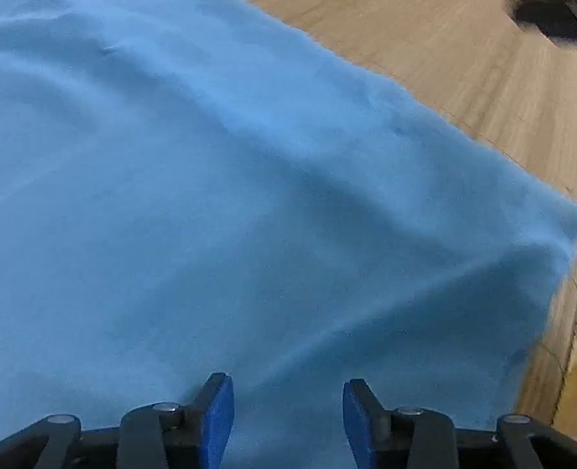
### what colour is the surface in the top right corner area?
light wood brown

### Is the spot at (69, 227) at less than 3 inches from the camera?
No

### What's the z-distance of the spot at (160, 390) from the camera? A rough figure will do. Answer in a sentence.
From where the picture was taken, the spot at (160, 390) is about 6 inches away.

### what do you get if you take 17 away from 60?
60 minus 17 is 43.

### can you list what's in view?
a blue cloth, a wooden surface, gripper fingers, a dark object at the top right edge

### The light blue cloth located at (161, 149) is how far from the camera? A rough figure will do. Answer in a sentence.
The distance between the lens and the light blue cloth located at (161, 149) is 8 inches.

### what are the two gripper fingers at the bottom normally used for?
grasping and holding objects

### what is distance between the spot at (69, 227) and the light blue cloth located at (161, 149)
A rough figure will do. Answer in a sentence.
The actual distance between the spot at (69, 227) and the light blue cloth located at (161, 149) is close to 2 inches.

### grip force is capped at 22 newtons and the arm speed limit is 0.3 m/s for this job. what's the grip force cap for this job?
the grip force is capped at 22 newtons.

